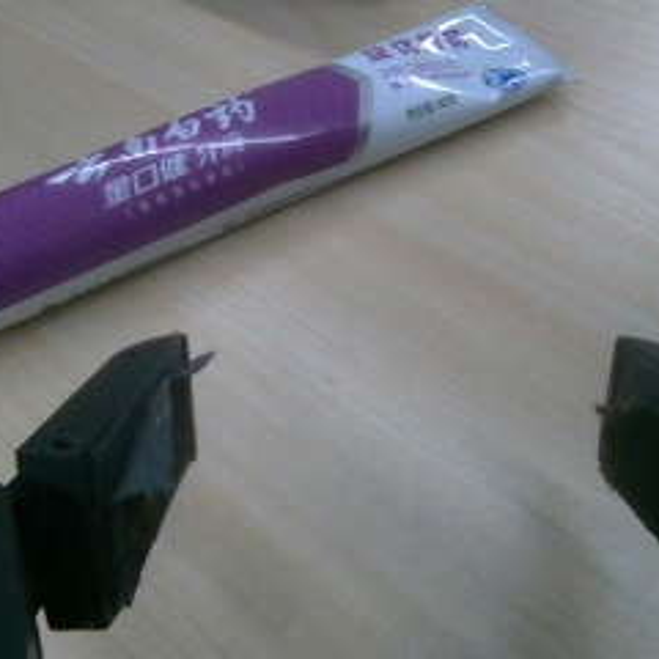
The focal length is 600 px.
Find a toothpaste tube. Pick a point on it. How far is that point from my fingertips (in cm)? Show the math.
Where the fingertips would meet: at (389, 364), depth ≈ 11.2 cm
Toothpaste tube: at (166, 188), depth ≈ 14.5 cm
Forward = object depth − fingertip depth = 14.5 − 11.2 = 3.3 cm
Right of the fingertips ≈ -5.2 cm
Down from the fingertips ≈ -4.1 cm
Distance = √(forward² + right² + down²) = √(3.3² + (-5.2)² + (-4.1)²) = 7.4 cm
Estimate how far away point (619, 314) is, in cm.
14.4
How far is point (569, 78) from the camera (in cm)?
18.0
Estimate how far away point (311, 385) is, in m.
0.141
